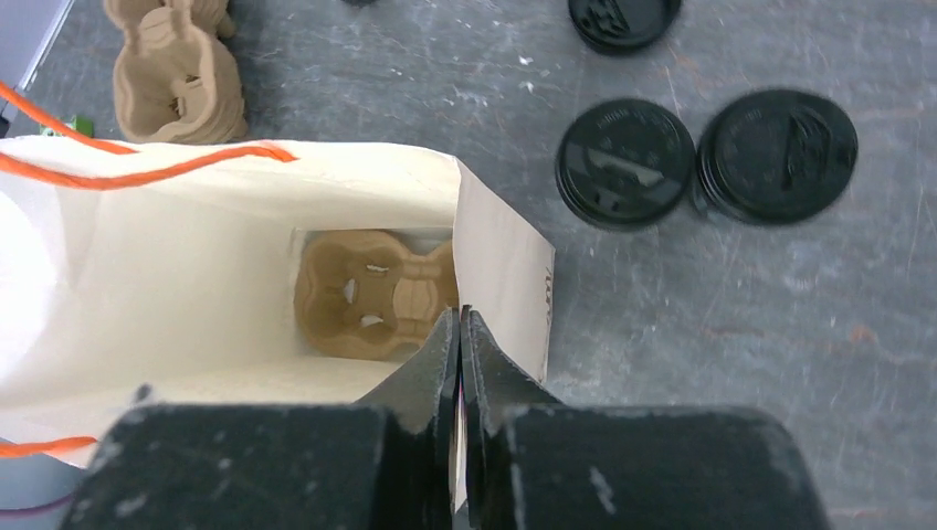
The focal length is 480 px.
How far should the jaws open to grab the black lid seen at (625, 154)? approximately 8.5 centimeters
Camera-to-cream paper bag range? approximately 27.5 centimeters
